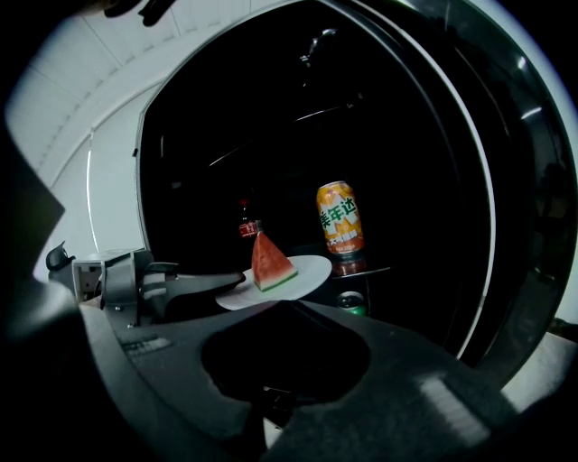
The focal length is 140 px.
[INFO] the spot at pixel [349, 230] distance from lens: 190 millimeters.
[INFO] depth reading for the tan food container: Tan food container not found.
[INFO] estimated 3D distance, the red label at [246, 225] to the spot at pixel [278, 272]: 175 millimeters.
[INFO] orange drink can position in the image: [340, 219]
[INFO] estimated 3D distance, the spot at pixel [360, 307] to the wedge at [269, 263]: 184 millimeters.
[INFO] est. distance the green can at [352, 302] to the spot at pixel [354, 265]: 90 millimeters.
